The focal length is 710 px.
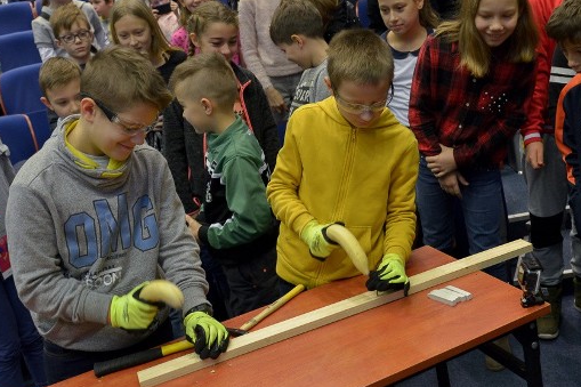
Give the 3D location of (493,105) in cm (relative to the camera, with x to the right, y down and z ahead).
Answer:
(77, -33, 268)

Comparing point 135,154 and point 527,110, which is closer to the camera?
point 135,154

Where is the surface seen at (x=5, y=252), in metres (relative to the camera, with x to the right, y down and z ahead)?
(-1.14, 0.24, 2.89)

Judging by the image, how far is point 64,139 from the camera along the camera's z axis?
1.92m

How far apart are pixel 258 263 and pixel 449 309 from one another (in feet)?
3.06

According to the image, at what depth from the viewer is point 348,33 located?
2.19 metres

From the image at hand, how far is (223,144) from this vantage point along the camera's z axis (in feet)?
8.23

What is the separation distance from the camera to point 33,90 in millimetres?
4525

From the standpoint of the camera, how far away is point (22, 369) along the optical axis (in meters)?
3.29

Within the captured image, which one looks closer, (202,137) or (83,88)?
(83,88)

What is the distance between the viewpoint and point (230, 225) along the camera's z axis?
8.29 feet

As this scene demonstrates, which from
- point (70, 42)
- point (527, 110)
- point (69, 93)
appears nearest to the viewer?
point (527, 110)

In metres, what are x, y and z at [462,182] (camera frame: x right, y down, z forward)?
(0.68, -0.05, 2.79)

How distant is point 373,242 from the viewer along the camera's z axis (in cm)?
222

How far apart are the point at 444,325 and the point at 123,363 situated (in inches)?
32.7

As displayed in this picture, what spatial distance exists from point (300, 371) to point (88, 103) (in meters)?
0.86

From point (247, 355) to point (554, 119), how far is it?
5.46 ft

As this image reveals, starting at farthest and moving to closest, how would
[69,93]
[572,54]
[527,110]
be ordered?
[69,93] → [527,110] → [572,54]

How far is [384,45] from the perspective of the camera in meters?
2.16

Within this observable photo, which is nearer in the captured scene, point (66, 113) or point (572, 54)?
point (572, 54)

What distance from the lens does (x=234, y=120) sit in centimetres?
256

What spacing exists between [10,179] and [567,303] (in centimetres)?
258

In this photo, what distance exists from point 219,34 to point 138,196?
4.51 feet
